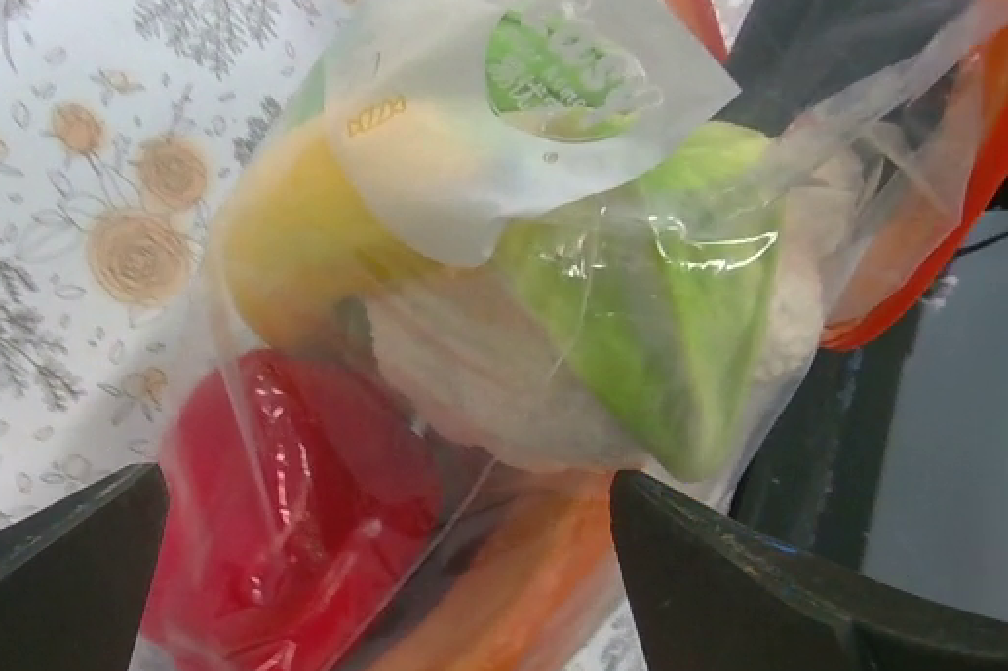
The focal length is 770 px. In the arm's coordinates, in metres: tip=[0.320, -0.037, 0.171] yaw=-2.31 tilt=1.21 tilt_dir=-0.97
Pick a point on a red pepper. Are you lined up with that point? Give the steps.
Red pepper: pixel (305, 490)
Going straight down, the gripper lands at: (312, 505)
Error right in the image ≈ -0.001 m
Error up in the image ≈ 0.003 m
Image right, in the arm's axes = (cos(yaw), sin(yaw)) = (cos(-2.31), sin(-2.31)) = (-0.674, -0.739)
Image up, in the arm's axes = (-sin(yaw), cos(yaw)) = (0.739, -0.674)
Move = error right · image right + error up · image up = -0.001 · (-0.674, -0.739) + 0.003 · (0.739, -0.674) = (0.003, -0.001) m
Target = tip + move = (0.320, -0.037) + (0.003, -0.001) = (0.323, -0.038) m
Distance to move = √(0.003² + (-0.001)²) = 0.003 m
Lined up (within 0.02 m)? 0.003 < 0.02, so yes
